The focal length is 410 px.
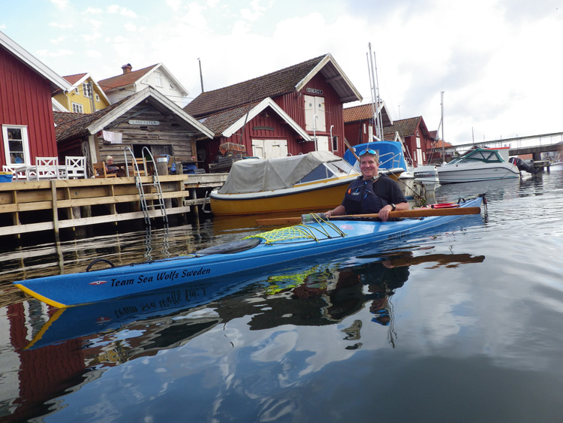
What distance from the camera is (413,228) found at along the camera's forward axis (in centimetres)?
779

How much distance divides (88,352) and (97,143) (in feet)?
46.6

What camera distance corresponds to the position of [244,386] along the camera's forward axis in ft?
8.20

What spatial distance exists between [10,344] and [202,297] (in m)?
1.78

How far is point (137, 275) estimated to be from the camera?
15.1ft

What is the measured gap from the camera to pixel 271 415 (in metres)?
2.20

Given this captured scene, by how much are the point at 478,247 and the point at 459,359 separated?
13.2 feet

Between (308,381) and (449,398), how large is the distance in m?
0.80

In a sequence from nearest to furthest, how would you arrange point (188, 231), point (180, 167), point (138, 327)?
1. point (138, 327)
2. point (188, 231)
3. point (180, 167)

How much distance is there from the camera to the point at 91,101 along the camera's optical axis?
3372 centimetres

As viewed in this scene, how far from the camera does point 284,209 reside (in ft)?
46.1

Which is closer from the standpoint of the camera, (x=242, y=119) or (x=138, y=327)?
(x=138, y=327)

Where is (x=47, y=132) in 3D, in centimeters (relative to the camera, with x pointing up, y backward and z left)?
(282, -1466, 838)

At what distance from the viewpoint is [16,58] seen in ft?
45.4

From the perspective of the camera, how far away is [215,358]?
2914 millimetres

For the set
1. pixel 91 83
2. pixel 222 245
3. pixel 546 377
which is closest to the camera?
pixel 546 377

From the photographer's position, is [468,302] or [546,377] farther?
[468,302]

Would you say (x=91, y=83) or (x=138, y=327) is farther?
(x=91, y=83)

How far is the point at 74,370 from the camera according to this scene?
2.92 m

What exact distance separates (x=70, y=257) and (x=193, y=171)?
1105cm

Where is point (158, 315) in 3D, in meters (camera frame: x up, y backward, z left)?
(-1.02, -4.03, 1.21)

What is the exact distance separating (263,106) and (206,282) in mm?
16635

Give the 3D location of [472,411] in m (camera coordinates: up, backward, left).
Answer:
(-1.05, -2.14, -1.00)
